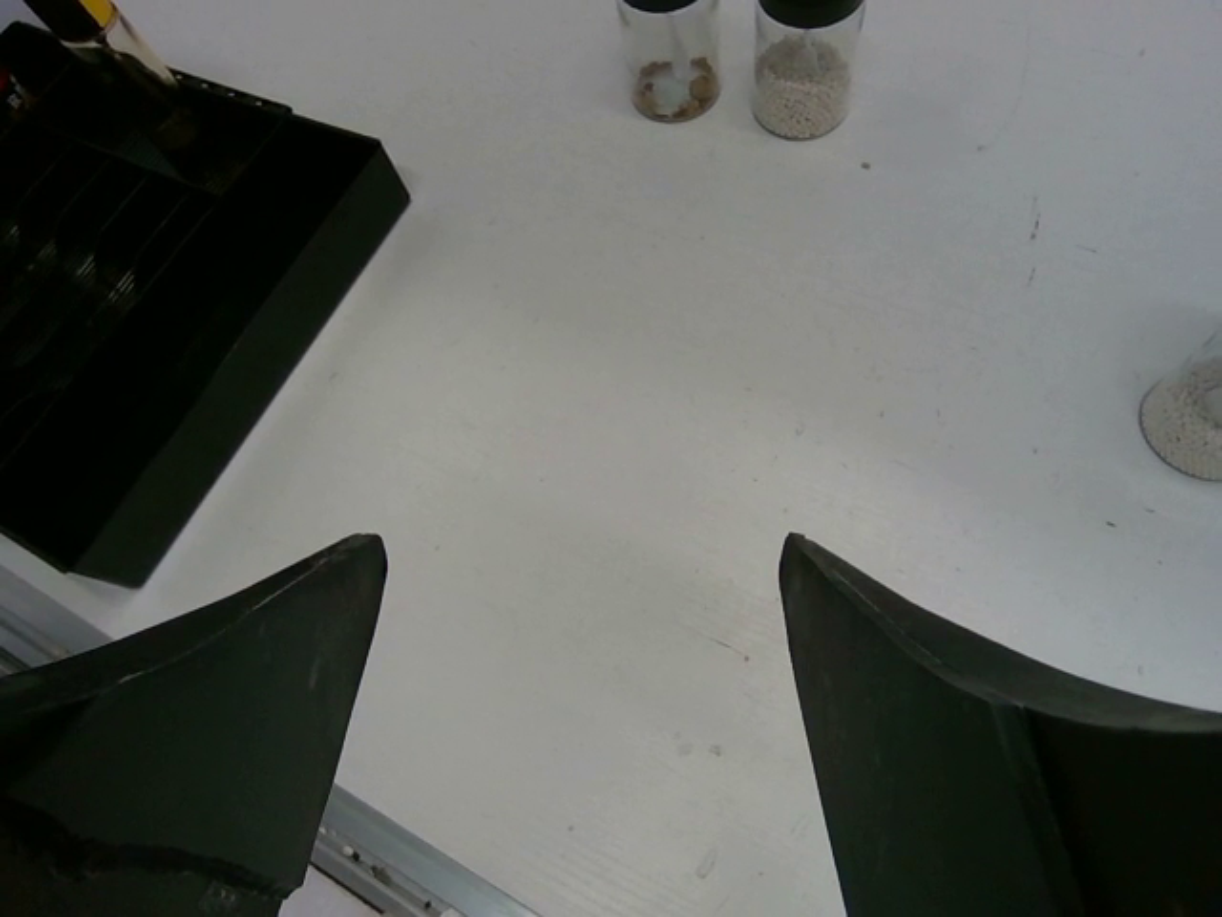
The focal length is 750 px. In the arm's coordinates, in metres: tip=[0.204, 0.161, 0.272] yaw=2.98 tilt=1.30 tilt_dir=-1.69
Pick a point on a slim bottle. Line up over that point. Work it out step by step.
Slim bottle: pixel (669, 33)
Spot straight below the gripper: (677, 701)
Offset right in the picture ≈ 0.012 m
Offset up in the picture ≈ 0.389 m
Picture right, in the arm's axes = (cos(yaw), sin(yaw)) = (cos(2.98), sin(2.98)) = (-0.987, 0.161)
Picture up, in the arm's axes = (-sin(yaw), cos(yaw)) = (-0.161, -0.987)
Move = offset right · picture right + offset up · picture up = 0.012 · (-0.987, 0.161) + 0.389 · (-0.161, -0.987) = (-0.074, -0.382) m
Goal = tip + move = (0.204, 0.161) + (-0.074, -0.382) = (0.130, -0.221) m
Length of the move = √((-0.074)² + (-0.382)²) = 0.389 m
Already lined up (within 0.02 m)? 0.389 ≥ 0.02, so no
